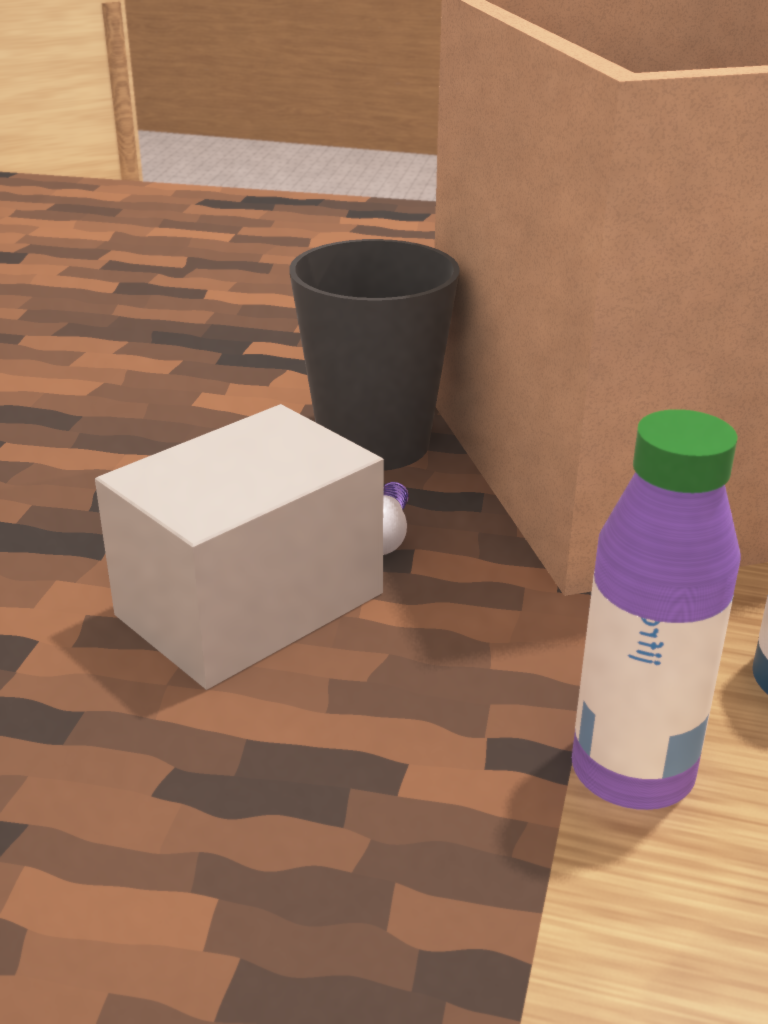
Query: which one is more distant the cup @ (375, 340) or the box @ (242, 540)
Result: the cup
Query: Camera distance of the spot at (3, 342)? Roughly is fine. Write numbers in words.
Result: seventy-five centimetres
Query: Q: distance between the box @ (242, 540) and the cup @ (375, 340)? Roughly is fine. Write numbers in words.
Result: sixteen centimetres
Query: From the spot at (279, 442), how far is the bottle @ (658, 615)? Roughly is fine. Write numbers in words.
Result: nineteen centimetres
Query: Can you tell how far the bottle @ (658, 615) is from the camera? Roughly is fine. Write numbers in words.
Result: thirty-seven centimetres
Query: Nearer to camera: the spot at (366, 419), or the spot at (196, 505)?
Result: the spot at (196, 505)
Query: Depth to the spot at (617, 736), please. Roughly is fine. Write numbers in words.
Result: forty-one centimetres
